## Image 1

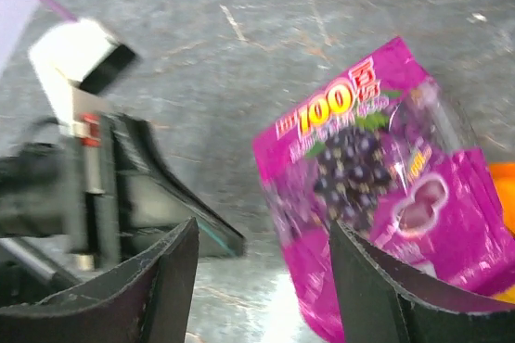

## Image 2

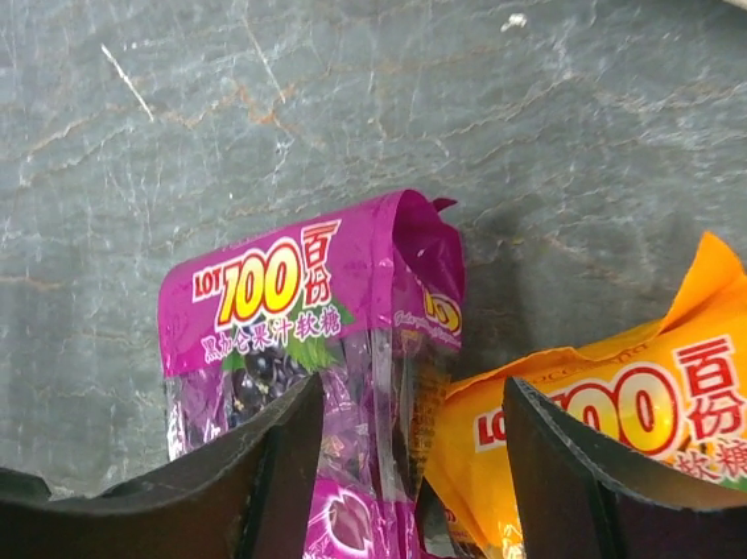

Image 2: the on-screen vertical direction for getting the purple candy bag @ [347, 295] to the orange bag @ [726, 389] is down
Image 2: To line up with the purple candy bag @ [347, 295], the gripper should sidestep left.
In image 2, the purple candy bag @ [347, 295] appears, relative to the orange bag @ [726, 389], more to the left.
